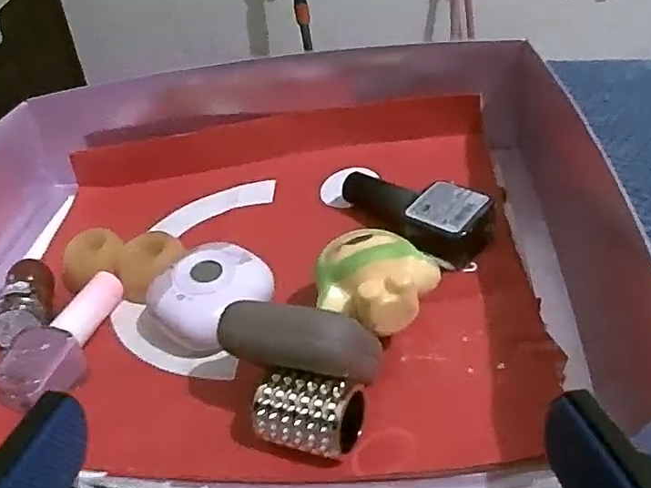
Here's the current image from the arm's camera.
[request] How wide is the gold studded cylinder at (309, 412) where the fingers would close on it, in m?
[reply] It's about 0.035 m across.
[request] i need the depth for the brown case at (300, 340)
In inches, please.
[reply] Maybe 6.5 in.
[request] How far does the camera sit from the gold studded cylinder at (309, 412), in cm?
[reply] Around 16.3 cm.
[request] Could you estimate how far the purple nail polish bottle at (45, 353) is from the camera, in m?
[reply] Its depth is about 0.203 m.
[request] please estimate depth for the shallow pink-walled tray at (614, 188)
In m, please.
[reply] 0.158 m or so.
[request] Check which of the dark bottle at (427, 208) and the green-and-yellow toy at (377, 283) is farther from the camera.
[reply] the dark bottle
